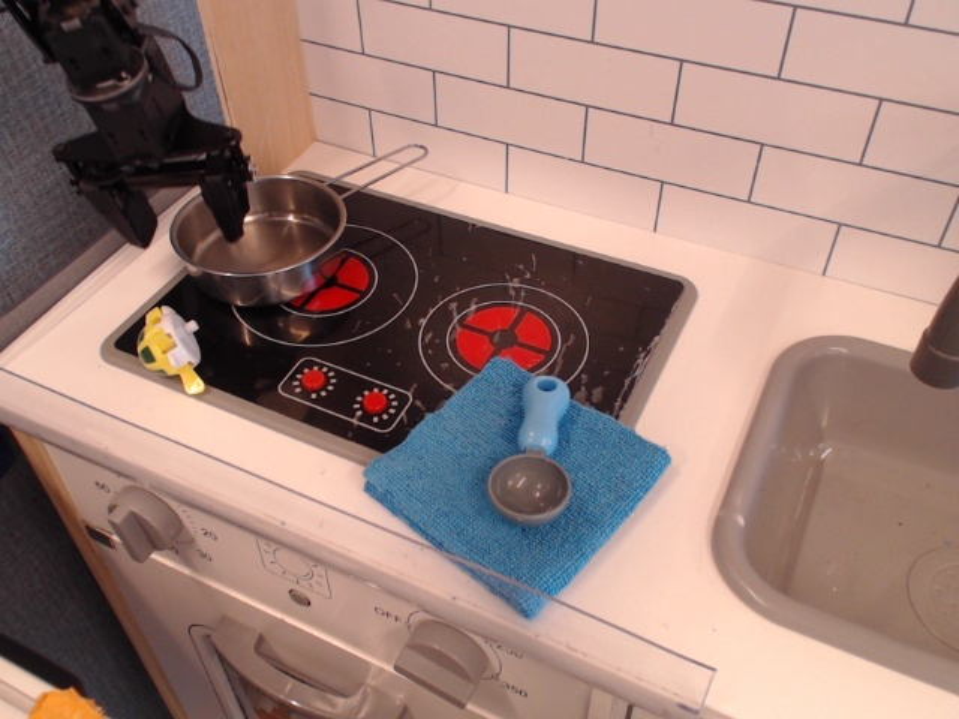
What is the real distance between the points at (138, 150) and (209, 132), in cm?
3.6
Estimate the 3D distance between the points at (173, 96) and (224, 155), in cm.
4.1
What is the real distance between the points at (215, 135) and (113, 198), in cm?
7.1
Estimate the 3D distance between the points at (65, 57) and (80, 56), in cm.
0.6
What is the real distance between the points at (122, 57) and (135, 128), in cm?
3.8
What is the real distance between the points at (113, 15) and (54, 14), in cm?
2.5
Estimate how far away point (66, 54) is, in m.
0.42
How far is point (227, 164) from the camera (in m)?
0.48
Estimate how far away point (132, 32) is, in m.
0.43
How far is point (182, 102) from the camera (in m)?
0.49
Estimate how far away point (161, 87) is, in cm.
46.8
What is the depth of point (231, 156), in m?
0.48
